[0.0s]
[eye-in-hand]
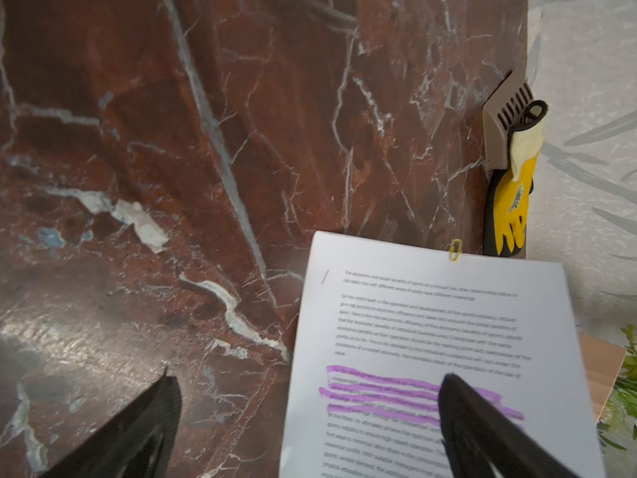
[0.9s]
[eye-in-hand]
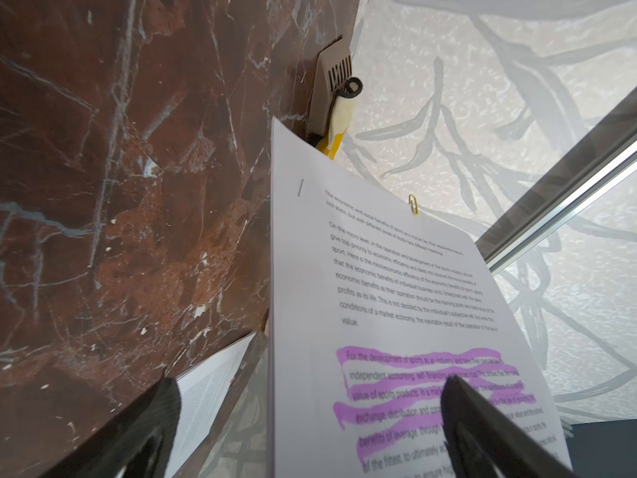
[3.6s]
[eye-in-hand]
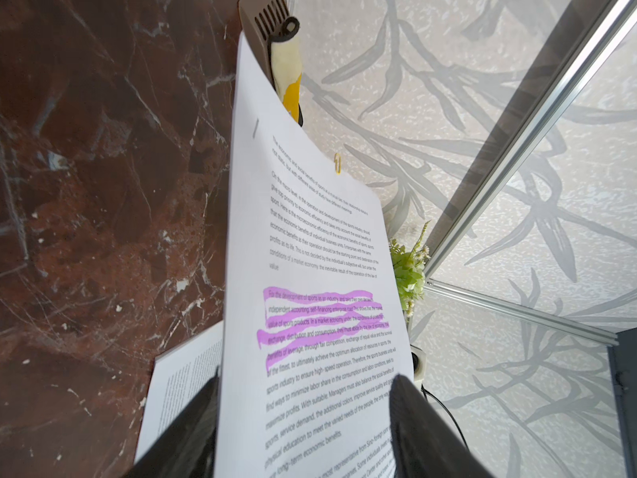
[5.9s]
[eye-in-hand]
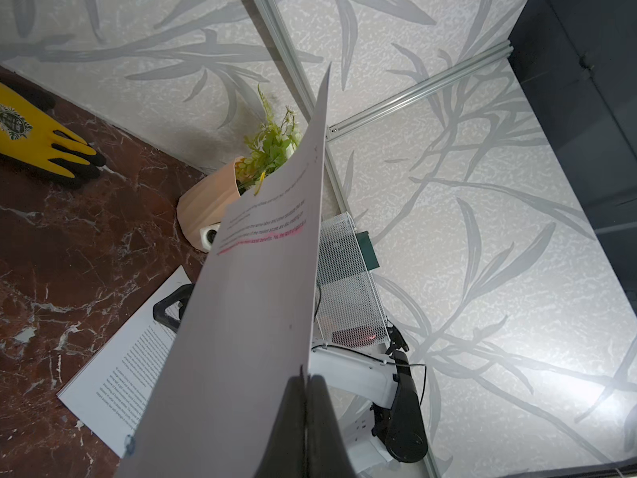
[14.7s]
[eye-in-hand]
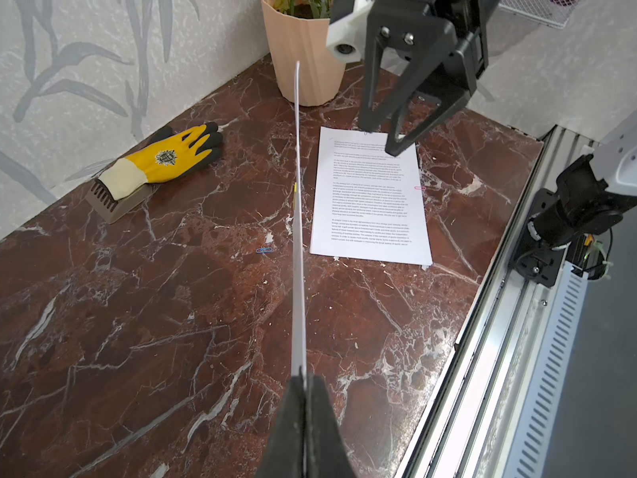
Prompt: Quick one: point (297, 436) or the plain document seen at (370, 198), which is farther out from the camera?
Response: plain document seen at (370, 198)

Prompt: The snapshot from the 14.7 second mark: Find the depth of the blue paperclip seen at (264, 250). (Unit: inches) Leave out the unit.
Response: 18.5

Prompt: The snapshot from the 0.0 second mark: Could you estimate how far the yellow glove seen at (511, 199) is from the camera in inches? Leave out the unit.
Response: 15.5

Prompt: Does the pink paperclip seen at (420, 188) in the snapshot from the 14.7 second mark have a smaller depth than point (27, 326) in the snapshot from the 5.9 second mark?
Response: no

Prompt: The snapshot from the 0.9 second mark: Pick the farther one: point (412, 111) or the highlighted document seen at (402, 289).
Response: point (412, 111)

